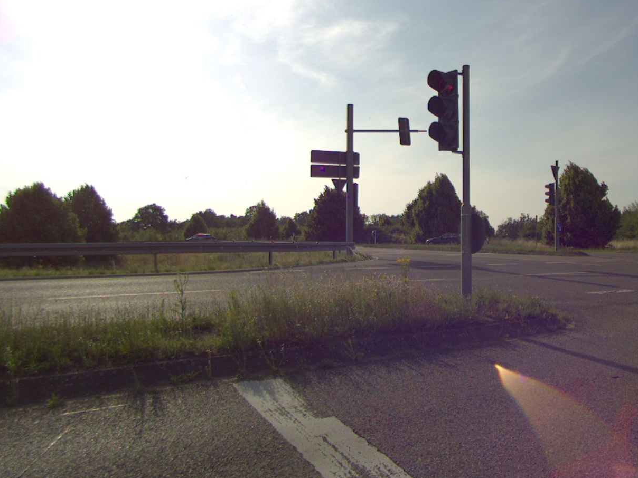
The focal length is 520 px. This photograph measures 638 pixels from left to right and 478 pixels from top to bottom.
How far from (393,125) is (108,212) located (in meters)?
41.3

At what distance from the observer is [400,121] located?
88.2ft

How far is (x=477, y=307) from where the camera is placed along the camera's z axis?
24.4 ft

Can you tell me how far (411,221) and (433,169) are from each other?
11.8m

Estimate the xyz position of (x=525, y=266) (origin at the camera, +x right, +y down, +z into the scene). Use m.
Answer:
(6.74, 0.85, 16.39)

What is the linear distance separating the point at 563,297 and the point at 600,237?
40.8m

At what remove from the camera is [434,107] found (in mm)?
7642

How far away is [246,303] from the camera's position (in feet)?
20.5

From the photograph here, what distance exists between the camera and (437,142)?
7.55m

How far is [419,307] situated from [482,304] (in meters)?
1.37

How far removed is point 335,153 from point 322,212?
39677 mm

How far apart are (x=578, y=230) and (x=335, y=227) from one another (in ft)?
97.7

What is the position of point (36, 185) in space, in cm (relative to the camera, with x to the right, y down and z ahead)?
(-2043, -380, 4041)

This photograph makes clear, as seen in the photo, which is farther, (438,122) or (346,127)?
(346,127)

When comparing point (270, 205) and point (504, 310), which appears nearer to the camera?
point (504, 310)

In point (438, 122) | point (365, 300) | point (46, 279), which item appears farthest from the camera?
point (46, 279)

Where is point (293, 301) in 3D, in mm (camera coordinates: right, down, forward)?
(-290, 724, 6368)

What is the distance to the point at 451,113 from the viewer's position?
7.37m

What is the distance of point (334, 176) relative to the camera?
26.0 metres

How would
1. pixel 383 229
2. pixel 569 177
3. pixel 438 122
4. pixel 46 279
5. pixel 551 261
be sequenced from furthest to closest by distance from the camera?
1. pixel 383 229
2. pixel 569 177
3. pixel 551 261
4. pixel 46 279
5. pixel 438 122

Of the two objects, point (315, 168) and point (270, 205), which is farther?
point (270, 205)

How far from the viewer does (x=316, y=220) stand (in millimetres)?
65729

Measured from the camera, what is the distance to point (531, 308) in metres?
7.35
